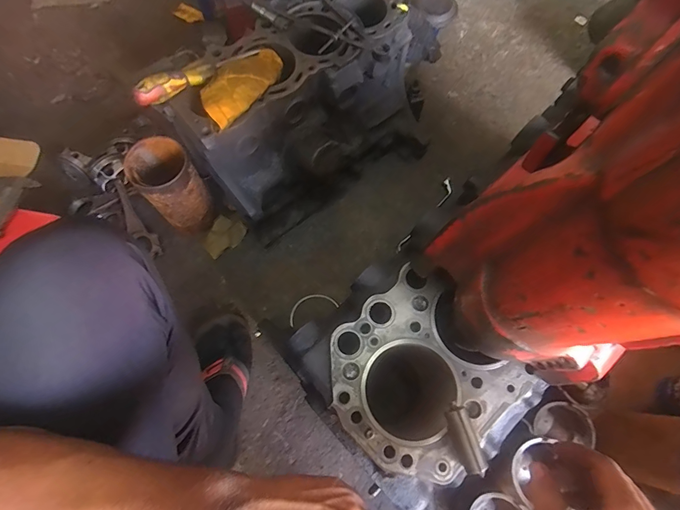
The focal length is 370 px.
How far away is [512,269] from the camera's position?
0.25 meters

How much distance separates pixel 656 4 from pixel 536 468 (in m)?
0.31

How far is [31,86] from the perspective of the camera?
892 mm

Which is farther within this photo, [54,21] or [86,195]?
[54,21]

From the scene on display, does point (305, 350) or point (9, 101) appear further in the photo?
point (9, 101)

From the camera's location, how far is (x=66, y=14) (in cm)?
94.0

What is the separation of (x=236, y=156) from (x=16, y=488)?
1.515 feet

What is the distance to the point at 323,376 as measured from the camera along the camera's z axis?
39.1 cm

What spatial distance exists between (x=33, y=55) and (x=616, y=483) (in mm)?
1319

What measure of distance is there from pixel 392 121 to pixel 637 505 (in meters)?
0.69

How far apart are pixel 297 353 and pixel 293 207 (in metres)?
0.39

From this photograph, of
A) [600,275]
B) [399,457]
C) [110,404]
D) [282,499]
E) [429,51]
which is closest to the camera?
[600,275]

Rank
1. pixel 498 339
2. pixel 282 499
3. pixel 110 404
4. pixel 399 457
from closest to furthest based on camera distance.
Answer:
pixel 282 499 → pixel 498 339 → pixel 110 404 → pixel 399 457

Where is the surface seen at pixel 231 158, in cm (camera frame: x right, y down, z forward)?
(-16.8, -14.9, 57.7)

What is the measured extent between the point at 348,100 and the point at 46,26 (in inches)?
32.64

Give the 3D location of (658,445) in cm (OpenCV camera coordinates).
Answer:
(45.0, 26.9, 52.5)

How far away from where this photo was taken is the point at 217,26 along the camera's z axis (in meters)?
0.83

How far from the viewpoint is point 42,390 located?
289mm

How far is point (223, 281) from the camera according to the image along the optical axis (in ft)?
2.40

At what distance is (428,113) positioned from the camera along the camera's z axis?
0.86m

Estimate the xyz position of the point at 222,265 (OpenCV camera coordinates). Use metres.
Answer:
(-0.235, 0.020, 0.742)

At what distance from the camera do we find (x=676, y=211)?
124 millimetres

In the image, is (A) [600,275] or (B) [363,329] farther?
(B) [363,329]
